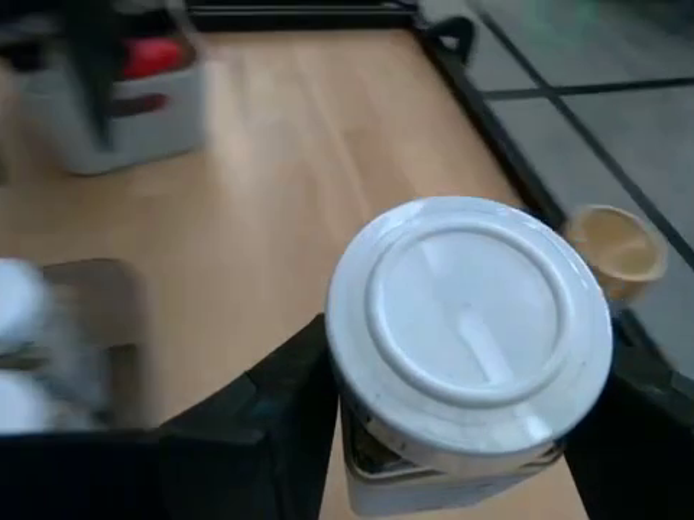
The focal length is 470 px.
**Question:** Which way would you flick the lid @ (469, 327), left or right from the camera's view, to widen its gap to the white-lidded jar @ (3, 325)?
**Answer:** Right

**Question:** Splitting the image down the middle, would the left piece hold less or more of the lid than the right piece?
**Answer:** Less

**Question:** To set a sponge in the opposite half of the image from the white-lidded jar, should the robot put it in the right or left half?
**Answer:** Right

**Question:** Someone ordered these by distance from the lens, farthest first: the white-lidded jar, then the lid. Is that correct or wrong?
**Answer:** Correct

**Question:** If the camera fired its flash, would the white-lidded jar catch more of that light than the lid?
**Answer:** No

